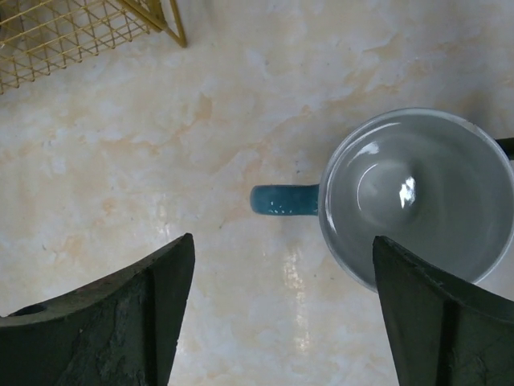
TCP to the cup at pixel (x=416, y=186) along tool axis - 7.7 centimetres
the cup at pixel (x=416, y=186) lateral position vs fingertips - 8.9 centimetres right
